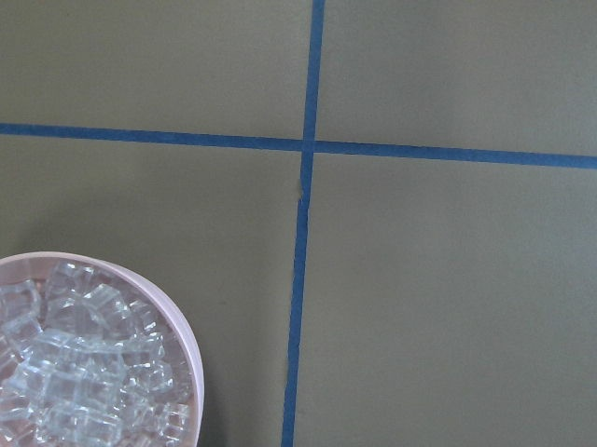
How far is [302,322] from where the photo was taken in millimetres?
368

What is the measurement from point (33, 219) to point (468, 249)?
378 mm

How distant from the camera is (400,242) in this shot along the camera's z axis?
1.191 ft

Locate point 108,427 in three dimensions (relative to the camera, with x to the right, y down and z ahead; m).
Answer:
(-0.139, 0.150, 0.313)

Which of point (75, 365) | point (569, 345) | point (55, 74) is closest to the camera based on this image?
point (75, 365)

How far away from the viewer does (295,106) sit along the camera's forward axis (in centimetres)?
36.7

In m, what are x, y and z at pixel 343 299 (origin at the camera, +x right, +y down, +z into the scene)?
(0.037, 0.066, 0.366)

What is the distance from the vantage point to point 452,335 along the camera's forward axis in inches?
14.22

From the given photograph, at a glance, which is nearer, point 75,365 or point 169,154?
point 75,365

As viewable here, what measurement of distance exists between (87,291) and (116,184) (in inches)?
4.10

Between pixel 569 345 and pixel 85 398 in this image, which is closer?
pixel 85 398

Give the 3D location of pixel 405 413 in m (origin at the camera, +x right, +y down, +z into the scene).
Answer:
(0.089, 0.161, 0.363)

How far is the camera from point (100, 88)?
0.38 metres

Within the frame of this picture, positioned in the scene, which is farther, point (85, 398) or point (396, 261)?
point (396, 261)

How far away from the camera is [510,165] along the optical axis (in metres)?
0.36

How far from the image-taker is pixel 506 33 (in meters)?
0.36

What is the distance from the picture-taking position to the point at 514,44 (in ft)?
1.17

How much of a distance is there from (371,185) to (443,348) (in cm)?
15.0

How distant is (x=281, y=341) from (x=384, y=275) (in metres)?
0.10

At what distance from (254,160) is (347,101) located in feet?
0.31

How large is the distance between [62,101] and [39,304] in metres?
0.18

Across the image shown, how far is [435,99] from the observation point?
361 mm

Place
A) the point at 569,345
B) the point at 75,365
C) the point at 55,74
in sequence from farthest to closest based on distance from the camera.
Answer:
the point at 55,74
the point at 569,345
the point at 75,365
